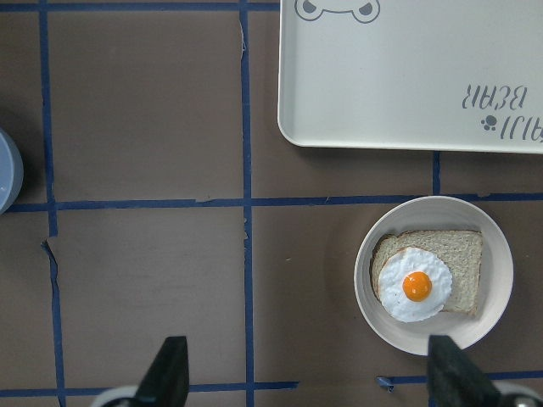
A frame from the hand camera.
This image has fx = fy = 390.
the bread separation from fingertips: 39.6 cm
